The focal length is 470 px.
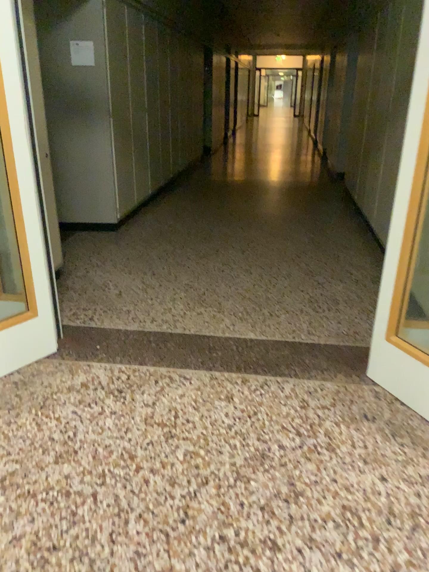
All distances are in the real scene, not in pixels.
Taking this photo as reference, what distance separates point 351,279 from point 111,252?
2118 millimetres

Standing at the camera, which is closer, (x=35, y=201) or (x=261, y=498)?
(x=261, y=498)

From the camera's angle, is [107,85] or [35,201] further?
[107,85]

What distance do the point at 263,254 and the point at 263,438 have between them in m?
2.41

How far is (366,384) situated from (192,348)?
38.3 inches

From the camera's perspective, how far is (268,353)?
8.91ft

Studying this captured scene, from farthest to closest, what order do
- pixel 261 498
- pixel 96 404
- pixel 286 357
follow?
pixel 286 357
pixel 96 404
pixel 261 498

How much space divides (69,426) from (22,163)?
126 centimetres

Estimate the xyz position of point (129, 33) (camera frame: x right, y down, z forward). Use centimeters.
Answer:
(-84, -247, 477)

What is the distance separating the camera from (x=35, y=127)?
2.59 metres

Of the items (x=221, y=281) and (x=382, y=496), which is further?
(x=221, y=281)

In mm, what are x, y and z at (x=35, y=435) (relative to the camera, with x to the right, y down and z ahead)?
(-770, 675, 2055)

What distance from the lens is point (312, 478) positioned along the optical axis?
1.85m

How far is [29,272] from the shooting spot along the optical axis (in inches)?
97.0

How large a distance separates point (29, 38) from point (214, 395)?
6.71 ft

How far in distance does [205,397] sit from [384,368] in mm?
897

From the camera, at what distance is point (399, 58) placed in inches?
154

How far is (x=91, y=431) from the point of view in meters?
2.09

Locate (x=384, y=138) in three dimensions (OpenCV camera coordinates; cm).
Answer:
(155, -128, 432)

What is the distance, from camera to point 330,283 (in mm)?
3654

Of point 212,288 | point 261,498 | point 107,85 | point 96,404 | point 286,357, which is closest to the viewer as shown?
point 261,498

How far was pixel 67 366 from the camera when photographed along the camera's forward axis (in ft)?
8.38

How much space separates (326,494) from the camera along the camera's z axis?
5.83 feet
